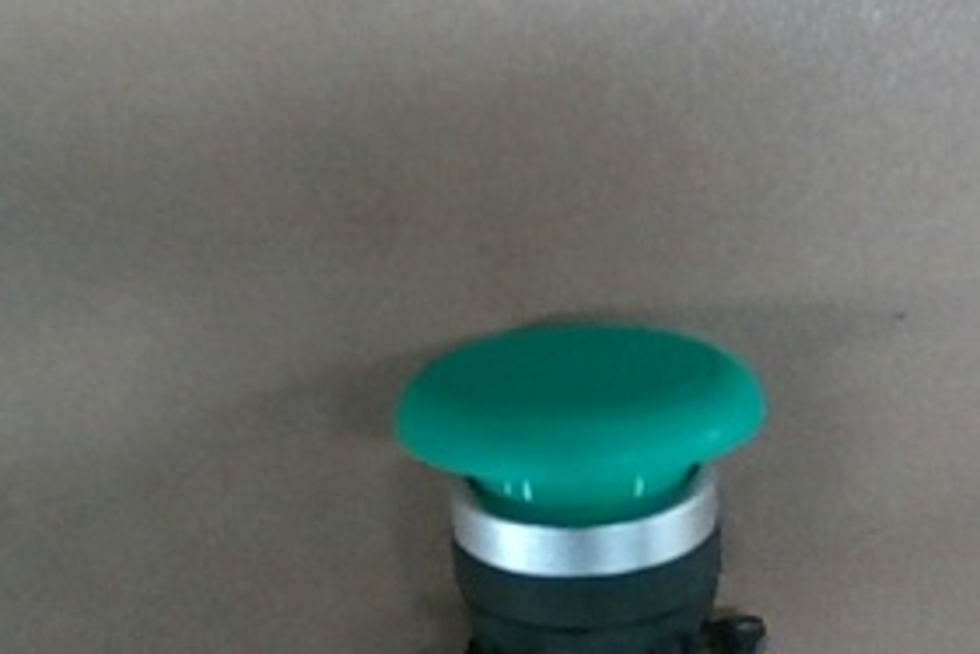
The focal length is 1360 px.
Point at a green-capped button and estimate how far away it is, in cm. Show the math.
Position in the image: (575, 421)
Endpoints: (397, 424), (757, 424)
Apparent size = 757 - 397 = 360 px
True size ~ 3.8 cm
Distance = focal length * true size / apparent size = 1360 * 3.8 / 360 = 14.4 cm
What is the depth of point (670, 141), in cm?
15.9
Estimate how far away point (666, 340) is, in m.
0.158
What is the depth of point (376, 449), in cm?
16.6
